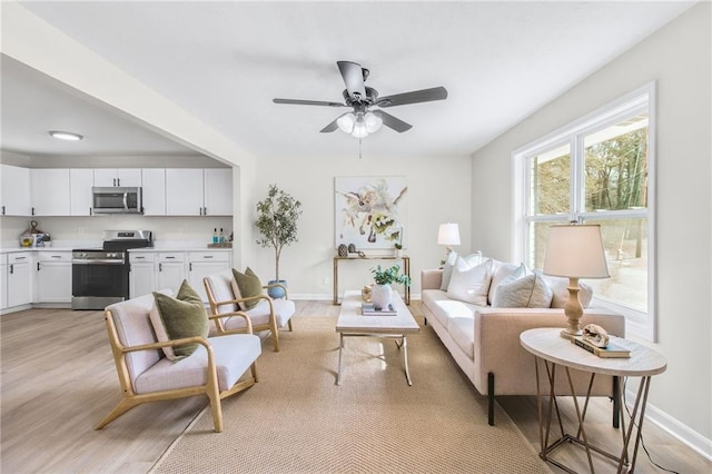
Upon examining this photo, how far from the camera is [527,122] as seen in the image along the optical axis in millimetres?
3535

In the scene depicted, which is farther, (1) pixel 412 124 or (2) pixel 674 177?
(1) pixel 412 124

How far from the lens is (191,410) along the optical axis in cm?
217

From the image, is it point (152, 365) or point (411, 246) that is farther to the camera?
point (411, 246)

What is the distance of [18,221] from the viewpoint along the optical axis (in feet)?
17.1

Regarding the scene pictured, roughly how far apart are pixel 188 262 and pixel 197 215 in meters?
0.79

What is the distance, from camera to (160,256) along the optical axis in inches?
189

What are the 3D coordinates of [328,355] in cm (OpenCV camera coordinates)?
(-27, 117, 305)

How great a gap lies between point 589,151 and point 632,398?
78.8 inches

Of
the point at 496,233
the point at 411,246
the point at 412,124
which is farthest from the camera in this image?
the point at 411,246

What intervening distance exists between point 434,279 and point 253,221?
10.2ft

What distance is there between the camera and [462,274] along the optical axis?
137 inches

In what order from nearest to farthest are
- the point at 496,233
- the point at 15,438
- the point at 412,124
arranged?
the point at 15,438 → the point at 412,124 → the point at 496,233

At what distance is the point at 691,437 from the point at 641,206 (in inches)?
57.7

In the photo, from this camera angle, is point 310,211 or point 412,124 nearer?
point 412,124

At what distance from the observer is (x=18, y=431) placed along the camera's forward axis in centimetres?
196

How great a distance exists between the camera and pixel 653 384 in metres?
2.00

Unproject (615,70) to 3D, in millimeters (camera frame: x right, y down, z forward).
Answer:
(1942, -1243, 2311)

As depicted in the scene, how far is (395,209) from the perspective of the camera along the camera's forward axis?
5332mm

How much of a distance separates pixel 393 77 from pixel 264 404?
2.70 metres

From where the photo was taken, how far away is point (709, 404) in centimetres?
169

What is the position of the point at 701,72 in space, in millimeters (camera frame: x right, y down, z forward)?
(1938, -921, 1734)

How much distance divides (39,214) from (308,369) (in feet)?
18.3
